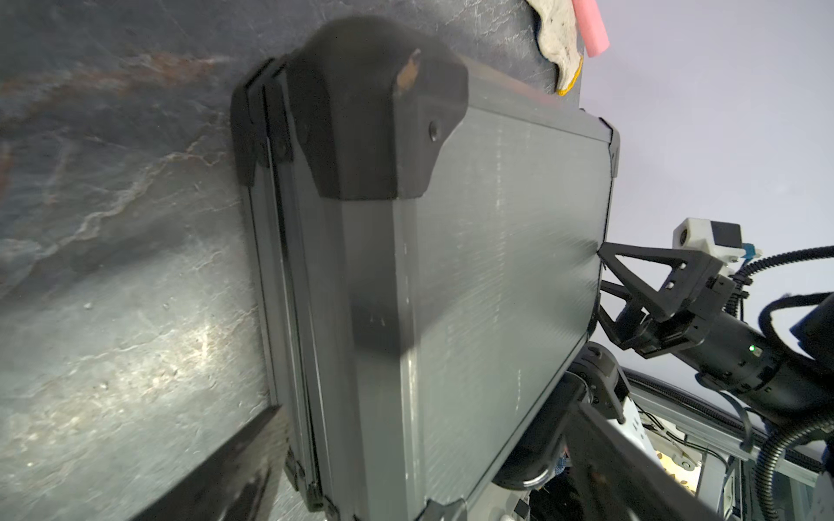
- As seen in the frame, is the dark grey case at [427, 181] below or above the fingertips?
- Above
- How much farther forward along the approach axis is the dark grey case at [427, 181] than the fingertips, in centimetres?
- Roughly 2.3 cm
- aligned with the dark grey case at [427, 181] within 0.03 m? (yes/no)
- No
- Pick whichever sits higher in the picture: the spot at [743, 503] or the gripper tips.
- The gripper tips
